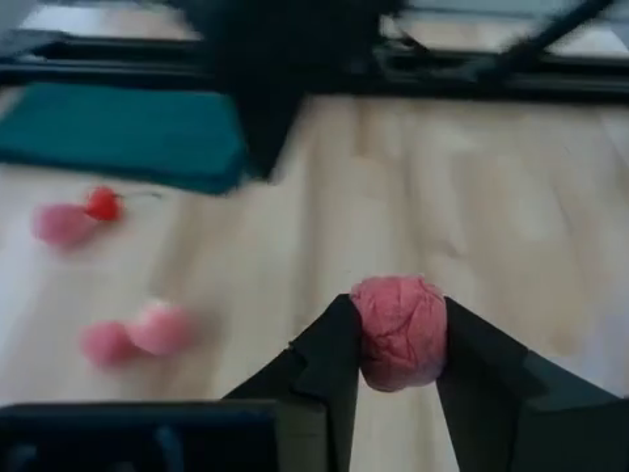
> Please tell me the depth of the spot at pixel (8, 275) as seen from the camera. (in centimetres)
31.9
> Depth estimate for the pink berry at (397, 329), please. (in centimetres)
8.7
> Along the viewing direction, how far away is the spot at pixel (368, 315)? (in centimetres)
9.1
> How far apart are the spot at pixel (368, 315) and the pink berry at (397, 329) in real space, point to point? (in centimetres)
0.7
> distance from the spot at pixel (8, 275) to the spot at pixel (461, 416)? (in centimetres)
34.2
